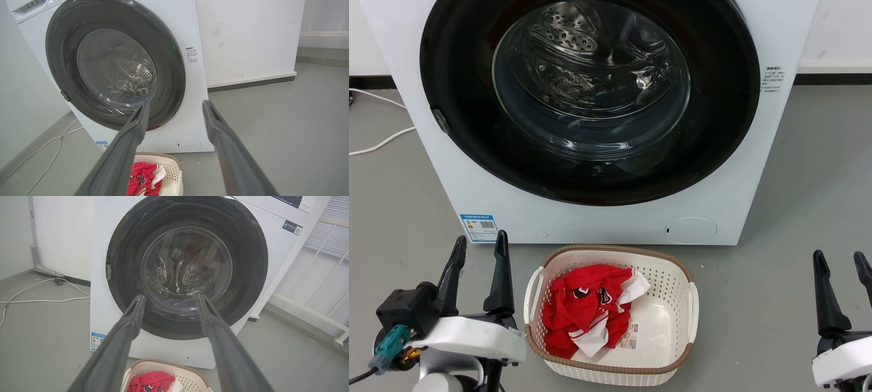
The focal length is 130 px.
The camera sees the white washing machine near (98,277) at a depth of 439 mm.
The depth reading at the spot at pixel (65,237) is 916 mm.
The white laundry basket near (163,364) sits 515 mm from the camera.
